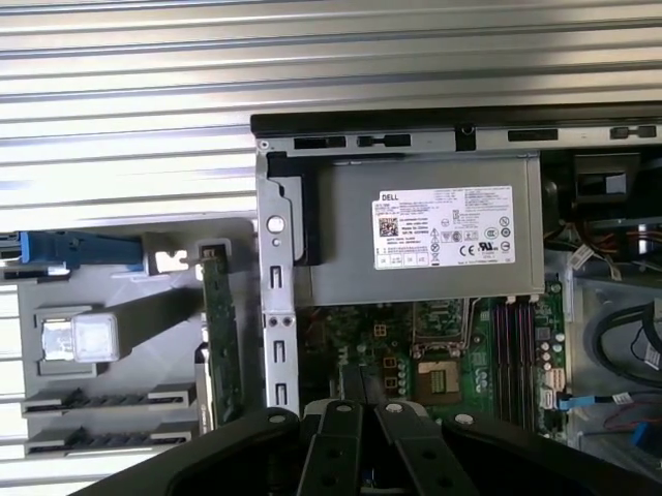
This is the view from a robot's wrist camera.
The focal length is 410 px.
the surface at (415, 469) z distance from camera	8.2 cm
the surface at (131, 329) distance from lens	25.8 cm
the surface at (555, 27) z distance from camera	37.2 cm
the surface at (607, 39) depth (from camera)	37.2 cm
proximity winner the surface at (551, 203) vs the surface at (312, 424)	the surface at (312, 424)
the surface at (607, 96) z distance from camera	37.4 cm
